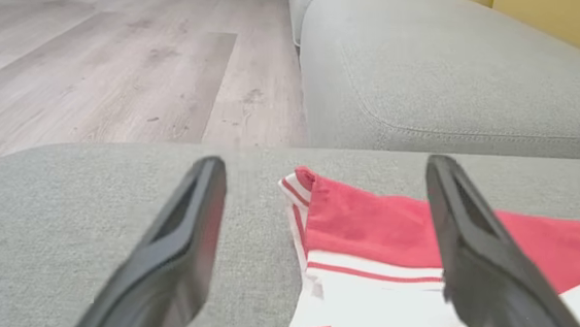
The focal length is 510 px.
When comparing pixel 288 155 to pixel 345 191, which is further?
pixel 288 155

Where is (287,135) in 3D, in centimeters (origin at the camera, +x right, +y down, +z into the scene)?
(-0.5, -7.7, 137.0)

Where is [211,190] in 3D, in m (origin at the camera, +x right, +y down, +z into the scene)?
(-0.015, 0.005, 0.098)

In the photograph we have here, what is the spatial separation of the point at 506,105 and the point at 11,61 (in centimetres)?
170.2

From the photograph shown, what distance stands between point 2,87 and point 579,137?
156.2 cm

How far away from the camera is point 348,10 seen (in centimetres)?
116.3

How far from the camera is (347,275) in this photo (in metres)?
0.253

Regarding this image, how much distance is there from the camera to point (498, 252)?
0.077 m

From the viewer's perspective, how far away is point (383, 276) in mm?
253

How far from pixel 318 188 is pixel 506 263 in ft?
0.695

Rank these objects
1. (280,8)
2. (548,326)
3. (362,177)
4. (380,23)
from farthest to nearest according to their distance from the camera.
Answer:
(280,8) → (380,23) → (362,177) → (548,326)

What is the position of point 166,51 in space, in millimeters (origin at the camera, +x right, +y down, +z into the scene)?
(-491, -451, 2022)

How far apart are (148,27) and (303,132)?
4.255 ft

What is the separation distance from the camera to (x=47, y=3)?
2.647 meters

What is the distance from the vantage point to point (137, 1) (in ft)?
9.431

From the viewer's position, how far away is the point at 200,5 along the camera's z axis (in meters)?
2.901

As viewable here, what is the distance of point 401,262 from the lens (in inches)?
10.33

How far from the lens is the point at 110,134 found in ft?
4.303

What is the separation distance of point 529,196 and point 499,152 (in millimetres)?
253

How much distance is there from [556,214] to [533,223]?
0.063m

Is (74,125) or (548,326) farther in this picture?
(74,125)

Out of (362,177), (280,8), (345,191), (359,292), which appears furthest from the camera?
(280,8)

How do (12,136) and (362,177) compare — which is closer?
(362,177)
